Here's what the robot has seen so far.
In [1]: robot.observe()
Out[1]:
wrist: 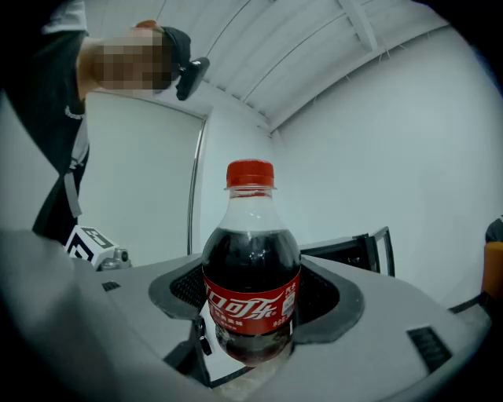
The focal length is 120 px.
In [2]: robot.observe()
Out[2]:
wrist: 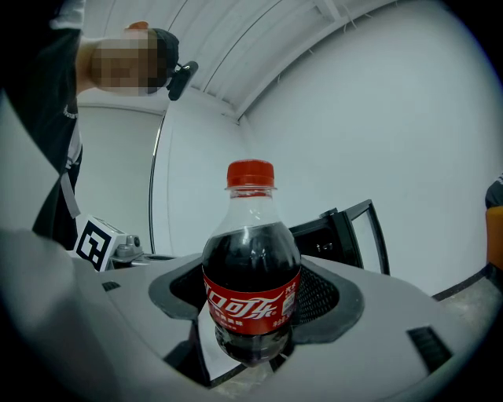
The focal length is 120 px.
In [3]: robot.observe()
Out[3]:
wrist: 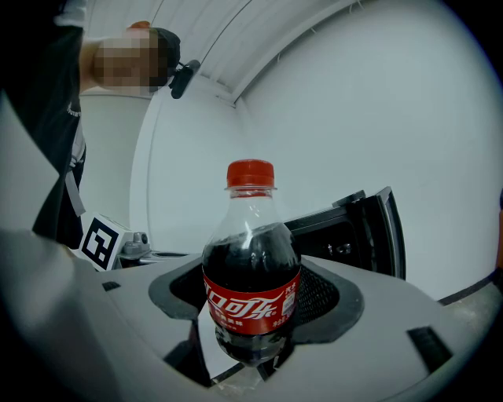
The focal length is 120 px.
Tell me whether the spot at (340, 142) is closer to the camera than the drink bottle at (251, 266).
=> No.
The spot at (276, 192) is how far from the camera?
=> 107.8 centimetres.
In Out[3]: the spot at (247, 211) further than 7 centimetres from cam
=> Yes.
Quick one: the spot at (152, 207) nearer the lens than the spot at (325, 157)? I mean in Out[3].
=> Yes.
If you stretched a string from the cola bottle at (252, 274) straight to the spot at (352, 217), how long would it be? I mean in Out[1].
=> 124.2 centimetres.
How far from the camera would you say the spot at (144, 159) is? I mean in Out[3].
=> 56.8 centimetres.
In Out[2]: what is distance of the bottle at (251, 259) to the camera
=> 7.1 centimetres.
